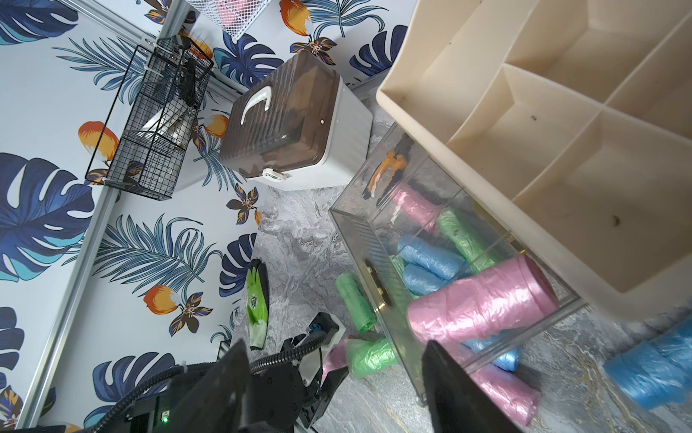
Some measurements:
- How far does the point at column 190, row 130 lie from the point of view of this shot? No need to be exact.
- 62 cm
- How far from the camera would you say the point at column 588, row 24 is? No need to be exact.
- 14 cm
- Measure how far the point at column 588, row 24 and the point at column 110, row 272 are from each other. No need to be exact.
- 88 cm
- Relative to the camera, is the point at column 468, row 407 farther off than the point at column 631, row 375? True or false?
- false
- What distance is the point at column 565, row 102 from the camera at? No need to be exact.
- 12 cm
